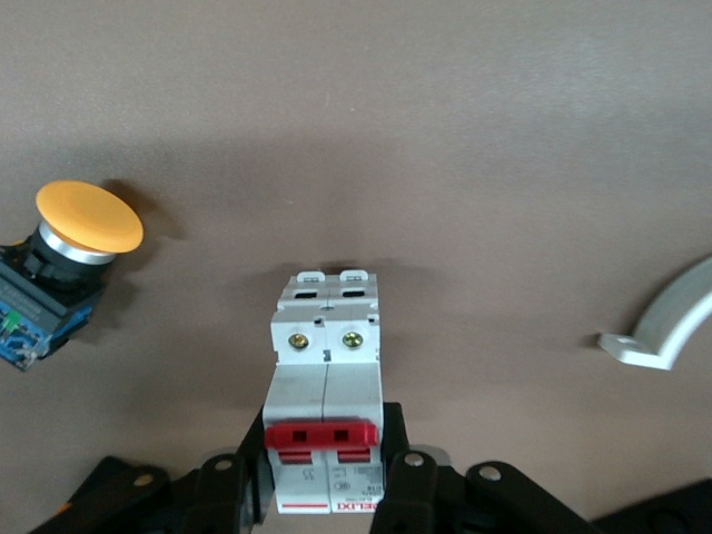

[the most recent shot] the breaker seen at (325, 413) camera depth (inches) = 5.0
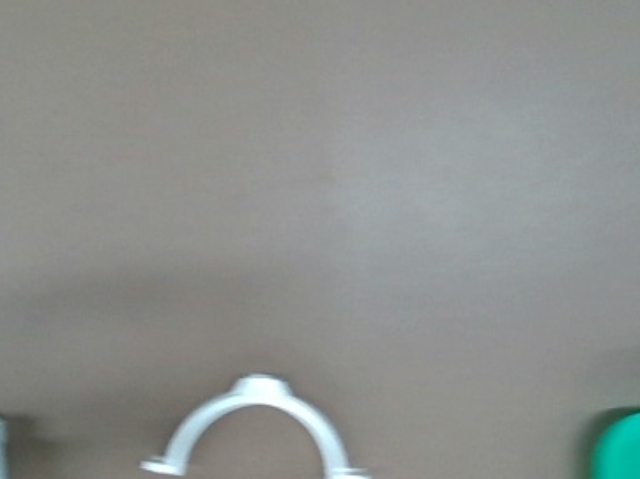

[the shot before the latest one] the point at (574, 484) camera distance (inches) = 9.0
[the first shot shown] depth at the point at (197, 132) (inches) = 7.0
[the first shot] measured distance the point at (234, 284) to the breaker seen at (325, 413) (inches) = 3.7
